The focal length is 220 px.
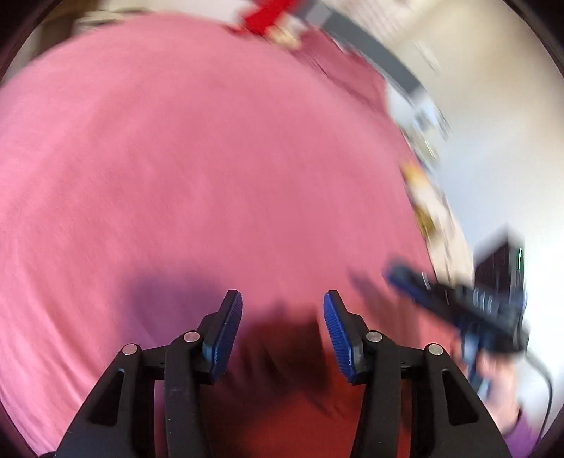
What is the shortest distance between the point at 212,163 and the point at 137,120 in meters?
0.103

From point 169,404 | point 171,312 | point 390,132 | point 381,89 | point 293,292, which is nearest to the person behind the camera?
point 169,404

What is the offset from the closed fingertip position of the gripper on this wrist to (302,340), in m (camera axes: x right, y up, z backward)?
(0.017, -0.043, -0.022)

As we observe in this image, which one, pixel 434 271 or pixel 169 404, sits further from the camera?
pixel 434 271

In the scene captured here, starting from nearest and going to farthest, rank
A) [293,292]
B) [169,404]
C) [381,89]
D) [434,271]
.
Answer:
[169,404] → [293,292] → [434,271] → [381,89]

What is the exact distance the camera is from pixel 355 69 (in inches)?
33.95

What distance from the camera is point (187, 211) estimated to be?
0.153 m

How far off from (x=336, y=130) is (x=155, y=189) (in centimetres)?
35.5

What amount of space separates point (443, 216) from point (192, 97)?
54.7 cm

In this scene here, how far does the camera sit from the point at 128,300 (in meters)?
0.105

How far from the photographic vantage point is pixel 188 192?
0.161m

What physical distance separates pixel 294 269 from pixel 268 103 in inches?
10.67

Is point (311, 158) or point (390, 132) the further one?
point (390, 132)

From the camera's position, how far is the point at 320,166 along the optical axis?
275 millimetres

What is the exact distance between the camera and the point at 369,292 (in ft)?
0.700

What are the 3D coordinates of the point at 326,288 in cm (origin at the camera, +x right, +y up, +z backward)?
(4.0, -4.4, -18.8)

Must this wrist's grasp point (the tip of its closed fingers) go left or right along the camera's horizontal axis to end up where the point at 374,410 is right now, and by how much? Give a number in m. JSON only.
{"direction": "right", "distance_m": 0.025}

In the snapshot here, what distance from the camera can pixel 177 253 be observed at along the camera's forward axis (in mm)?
136

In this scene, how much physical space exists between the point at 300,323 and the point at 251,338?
4.2cm

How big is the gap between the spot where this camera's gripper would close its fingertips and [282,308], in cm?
3.3

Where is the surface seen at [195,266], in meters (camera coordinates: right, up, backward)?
(-0.058, -0.019, -0.139)

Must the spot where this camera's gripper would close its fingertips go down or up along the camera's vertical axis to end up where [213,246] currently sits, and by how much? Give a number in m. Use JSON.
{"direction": "up", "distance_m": 0.029}

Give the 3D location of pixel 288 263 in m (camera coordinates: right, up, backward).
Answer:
(0.006, -0.021, -0.180)

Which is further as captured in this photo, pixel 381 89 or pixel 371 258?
pixel 381 89

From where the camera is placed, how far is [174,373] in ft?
0.174

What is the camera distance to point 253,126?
0.810ft

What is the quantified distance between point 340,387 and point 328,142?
33.5cm
